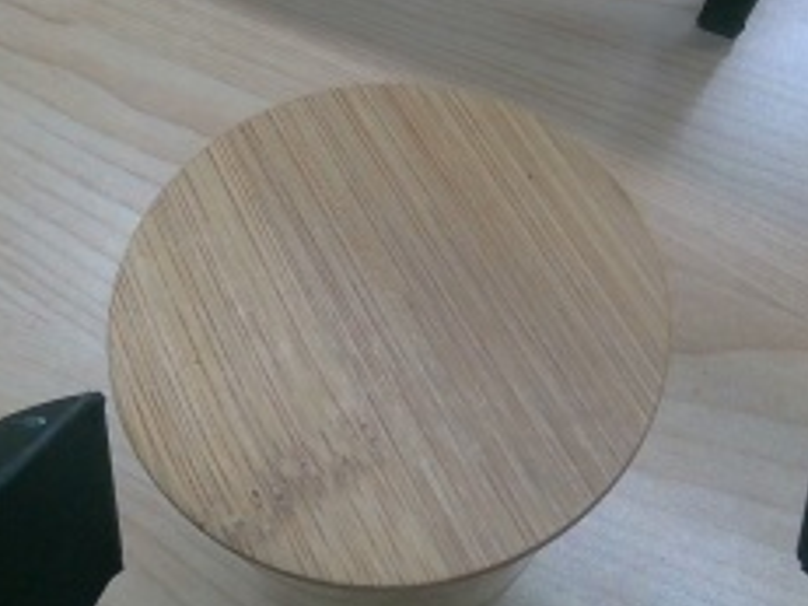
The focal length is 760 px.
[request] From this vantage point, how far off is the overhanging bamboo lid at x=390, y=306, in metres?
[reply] I'd estimate 0.100 metres.
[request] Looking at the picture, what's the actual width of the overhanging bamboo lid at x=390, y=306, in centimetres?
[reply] Close to 7.1 centimetres.
